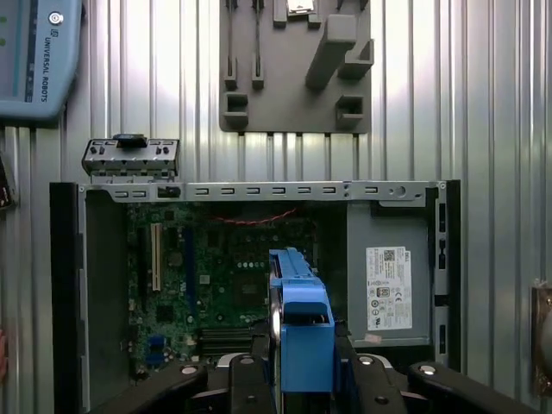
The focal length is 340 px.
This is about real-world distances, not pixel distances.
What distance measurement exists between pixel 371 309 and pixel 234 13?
1.350 feet

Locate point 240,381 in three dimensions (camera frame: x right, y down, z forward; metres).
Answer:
(-0.010, 0.048, 0.096)

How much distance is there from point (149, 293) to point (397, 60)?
18.31 inches

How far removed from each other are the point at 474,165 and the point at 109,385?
54.1 centimetres

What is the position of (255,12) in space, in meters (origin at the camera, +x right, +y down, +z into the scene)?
(-0.027, -0.269, 0.458)

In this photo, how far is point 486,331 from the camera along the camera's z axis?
1.597 ft

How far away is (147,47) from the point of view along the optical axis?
460 millimetres

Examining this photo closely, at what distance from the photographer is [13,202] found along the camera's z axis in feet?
1.442

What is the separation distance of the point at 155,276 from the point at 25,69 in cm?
30.5

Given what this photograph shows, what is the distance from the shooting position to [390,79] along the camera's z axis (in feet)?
1.568

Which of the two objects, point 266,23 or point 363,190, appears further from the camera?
point 266,23

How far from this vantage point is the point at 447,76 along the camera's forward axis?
1.582 ft

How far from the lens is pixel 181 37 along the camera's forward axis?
1.516 ft

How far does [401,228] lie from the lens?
31.7 centimetres

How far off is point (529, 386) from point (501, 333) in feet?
0.293

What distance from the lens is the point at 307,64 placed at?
0.465 meters

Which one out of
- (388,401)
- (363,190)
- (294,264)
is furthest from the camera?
(363,190)

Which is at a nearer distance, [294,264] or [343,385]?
[343,385]

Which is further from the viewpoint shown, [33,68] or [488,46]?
[488,46]

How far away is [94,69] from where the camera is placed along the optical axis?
0.456 m

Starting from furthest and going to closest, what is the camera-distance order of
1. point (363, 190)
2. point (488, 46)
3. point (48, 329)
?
point (488, 46)
point (48, 329)
point (363, 190)

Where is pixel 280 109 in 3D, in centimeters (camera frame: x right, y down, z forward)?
(0.7, -13.8, 46.4)

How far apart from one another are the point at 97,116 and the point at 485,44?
1.816ft
